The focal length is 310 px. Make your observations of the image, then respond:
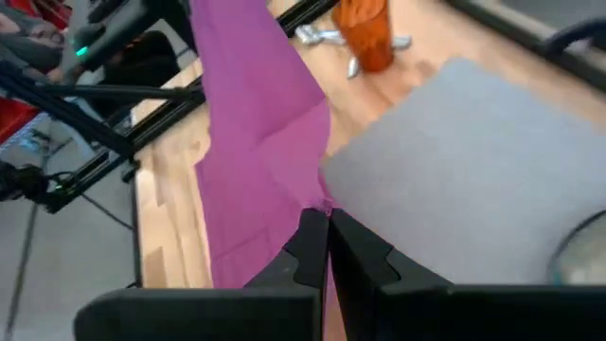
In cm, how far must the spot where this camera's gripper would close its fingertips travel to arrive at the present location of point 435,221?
32.2

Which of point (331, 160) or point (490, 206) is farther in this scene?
point (331, 160)

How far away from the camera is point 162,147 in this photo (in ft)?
2.373

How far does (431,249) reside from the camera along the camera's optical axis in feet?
1.221

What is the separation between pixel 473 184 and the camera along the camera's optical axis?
38.6 centimetres

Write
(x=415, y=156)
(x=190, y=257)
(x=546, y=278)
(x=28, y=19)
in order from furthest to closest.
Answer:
1. (x=28, y=19)
2. (x=190, y=257)
3. (x=415, y=156)
4. (x=546, y=278)

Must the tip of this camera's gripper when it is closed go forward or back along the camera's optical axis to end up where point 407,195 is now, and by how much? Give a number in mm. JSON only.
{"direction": "forward", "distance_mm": 307}

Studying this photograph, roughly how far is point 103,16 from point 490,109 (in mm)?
1178

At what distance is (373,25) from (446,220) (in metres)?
0.301

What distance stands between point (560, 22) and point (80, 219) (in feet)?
8.481

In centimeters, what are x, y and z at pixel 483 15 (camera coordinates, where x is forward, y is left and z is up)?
(48.5, -29.2, 24.8)

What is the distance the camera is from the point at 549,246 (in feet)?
1.060

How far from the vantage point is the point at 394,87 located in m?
0.509

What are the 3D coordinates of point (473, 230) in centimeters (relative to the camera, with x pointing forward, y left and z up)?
(36.2, -20.6, -7.0)

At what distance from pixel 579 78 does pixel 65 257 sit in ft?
8.378

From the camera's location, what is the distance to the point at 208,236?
531 millimetres

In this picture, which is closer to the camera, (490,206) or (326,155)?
(490,206)

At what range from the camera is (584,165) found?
0.343m

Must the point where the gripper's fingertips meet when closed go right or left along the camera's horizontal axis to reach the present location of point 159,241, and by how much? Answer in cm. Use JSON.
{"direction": "left", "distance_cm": 27.8}

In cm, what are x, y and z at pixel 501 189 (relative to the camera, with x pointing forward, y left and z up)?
(36.9, -24.3, -2.2)

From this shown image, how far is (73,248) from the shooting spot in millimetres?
1980

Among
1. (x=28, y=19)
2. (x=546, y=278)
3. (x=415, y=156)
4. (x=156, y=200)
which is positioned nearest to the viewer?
(x=546, y=278)

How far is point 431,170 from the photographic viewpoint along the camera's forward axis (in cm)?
41.8

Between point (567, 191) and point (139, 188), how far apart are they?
29.36 inches

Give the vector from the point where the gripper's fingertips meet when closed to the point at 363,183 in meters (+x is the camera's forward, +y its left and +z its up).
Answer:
(0.345, -0.082, 0.001)

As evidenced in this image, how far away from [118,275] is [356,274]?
1988mm

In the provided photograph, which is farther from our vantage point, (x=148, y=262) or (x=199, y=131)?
(x=199, y=131)
